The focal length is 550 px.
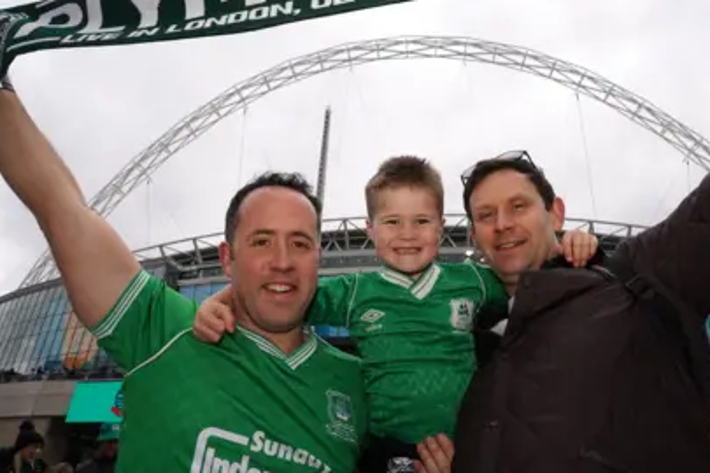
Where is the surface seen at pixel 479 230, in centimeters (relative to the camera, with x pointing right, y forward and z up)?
(56, 245, 3)

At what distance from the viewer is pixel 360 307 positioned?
3.08 m

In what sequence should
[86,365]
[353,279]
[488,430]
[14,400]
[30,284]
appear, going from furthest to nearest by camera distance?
[30,284], [86,365], [14,400], [353,279], [488,430]

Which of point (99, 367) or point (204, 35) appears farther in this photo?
point (99, 367)

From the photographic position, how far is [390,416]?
2534 mm

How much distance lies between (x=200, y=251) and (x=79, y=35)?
140 feet

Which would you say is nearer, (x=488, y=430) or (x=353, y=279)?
(x=488, y=430)

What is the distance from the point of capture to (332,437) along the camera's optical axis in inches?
84.9

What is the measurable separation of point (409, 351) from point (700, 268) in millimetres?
1409

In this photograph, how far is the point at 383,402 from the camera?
258cm

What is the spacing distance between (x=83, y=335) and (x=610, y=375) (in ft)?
159

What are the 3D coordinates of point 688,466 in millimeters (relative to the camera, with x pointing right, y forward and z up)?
(962, 1564, -664)

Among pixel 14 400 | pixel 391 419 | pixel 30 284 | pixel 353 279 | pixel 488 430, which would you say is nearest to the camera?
pixel 488 430

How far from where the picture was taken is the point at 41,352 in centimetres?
4688

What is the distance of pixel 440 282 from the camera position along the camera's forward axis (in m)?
3.03

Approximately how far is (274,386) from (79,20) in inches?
81.8

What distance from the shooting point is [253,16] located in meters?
2.67

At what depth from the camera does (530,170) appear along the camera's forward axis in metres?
2.44

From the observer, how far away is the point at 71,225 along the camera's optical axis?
218 cm

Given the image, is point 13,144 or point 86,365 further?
point 86,365

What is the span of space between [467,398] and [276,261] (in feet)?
2.99

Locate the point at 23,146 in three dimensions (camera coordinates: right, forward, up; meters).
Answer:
(-1.34, 2.32, 0.37)

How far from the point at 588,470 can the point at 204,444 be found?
123 centimetres
